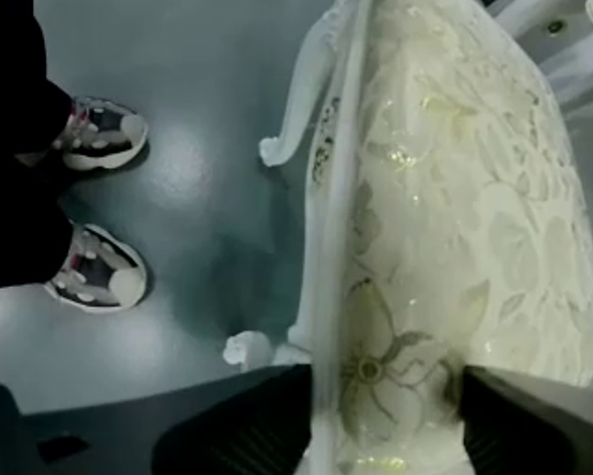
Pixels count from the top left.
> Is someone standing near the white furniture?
Yes, someone's legs and shoes are visible on the left.
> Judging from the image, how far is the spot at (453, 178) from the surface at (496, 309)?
0.055 meters
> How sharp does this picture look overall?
Soft and somewhat blurry
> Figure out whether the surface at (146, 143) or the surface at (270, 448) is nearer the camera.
the surface at (270, 448)
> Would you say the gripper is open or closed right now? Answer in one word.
Open
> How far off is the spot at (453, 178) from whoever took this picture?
0.091 meters
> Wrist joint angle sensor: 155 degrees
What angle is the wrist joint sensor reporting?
The wrist joint sensor is reporting 155 degrees.
